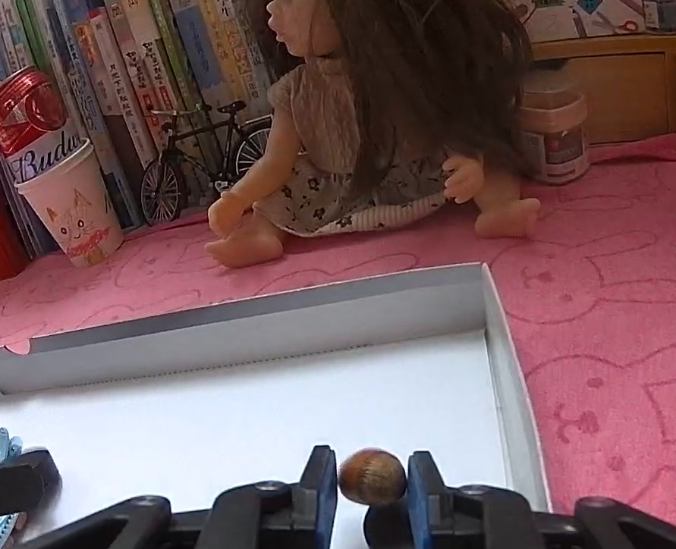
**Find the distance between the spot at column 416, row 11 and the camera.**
0.276 m

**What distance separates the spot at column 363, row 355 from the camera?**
0.252 m

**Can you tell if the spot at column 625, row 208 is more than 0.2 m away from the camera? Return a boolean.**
true

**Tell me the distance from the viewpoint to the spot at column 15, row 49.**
0.442 m

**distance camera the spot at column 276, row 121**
0.383 m

